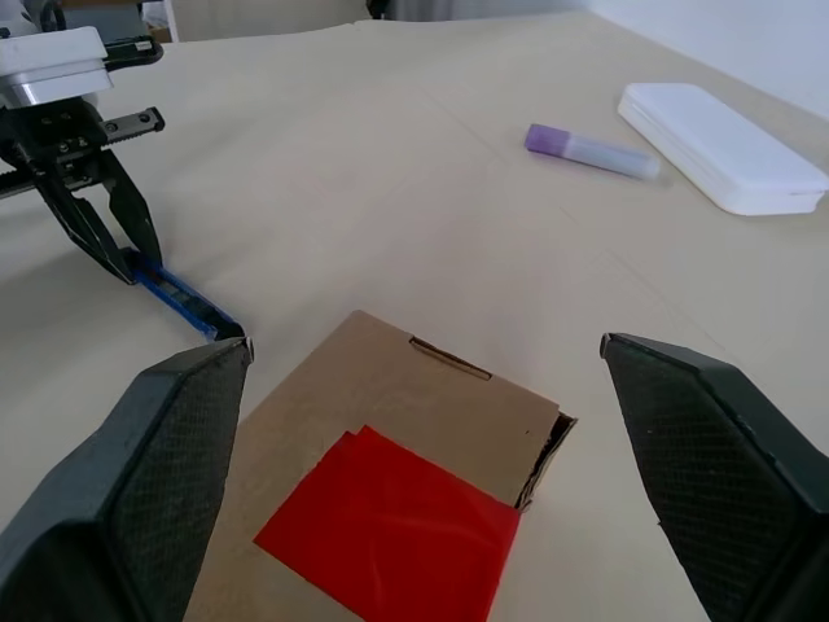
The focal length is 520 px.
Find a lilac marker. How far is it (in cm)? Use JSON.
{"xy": [548, 141], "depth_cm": 42.6}
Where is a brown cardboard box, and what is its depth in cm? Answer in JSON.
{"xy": [372, 375], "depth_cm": 18.5}
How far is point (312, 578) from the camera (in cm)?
13.0
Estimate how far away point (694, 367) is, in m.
0.074
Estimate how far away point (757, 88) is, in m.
0.592
